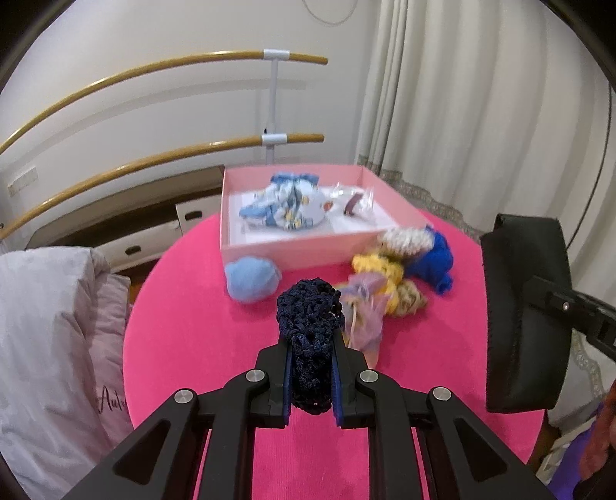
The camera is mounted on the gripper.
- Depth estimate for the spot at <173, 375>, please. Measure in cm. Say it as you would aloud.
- nineteen centimetres
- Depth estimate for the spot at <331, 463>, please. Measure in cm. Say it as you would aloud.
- fifteen centimetres
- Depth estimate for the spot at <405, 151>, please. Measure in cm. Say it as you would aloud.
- one hundred twenty-eight centimetres
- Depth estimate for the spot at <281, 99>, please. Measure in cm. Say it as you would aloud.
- one hundred twenty-six centimetres
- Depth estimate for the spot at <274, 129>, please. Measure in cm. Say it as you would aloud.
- one hundred thirteen centimetres
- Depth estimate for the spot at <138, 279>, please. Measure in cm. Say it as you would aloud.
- one hundred eighteen centimetres
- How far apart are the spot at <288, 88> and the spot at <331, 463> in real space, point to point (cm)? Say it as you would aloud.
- one hundred seventy centimetres
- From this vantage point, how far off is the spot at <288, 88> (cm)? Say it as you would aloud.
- one hundred twenty-two centimetres
